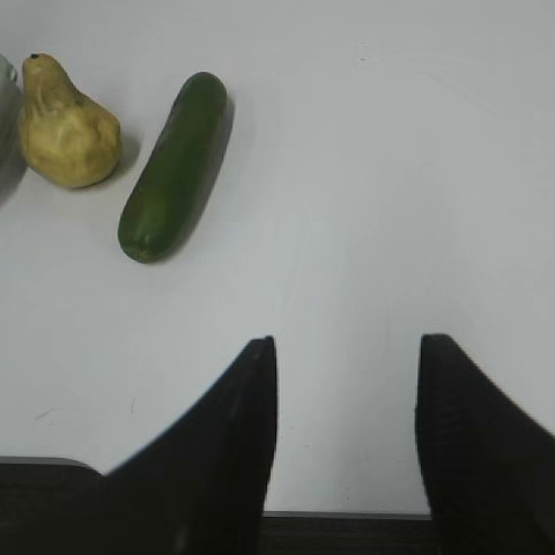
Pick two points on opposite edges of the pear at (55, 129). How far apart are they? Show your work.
Real span ≈ 6.2 cm
Opposite edges: (25, 161), (88, 96)
Apparent span = √((88 − 25)² + (161 − 96)²) = 91 px
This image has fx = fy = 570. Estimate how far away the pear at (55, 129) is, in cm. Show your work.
Distance from the camera = focal length × real span ÷ apparent span = 570 × 6.2 ÷ 91 = 38.8 cm
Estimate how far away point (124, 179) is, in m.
0.44
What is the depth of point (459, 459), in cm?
8.8
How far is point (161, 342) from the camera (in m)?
0.36
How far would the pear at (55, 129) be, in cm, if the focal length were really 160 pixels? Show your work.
Distance from the camera = focal length × real span ÷ apparent span = 160 × 6.2 ÷ 91 = 10.9 cm
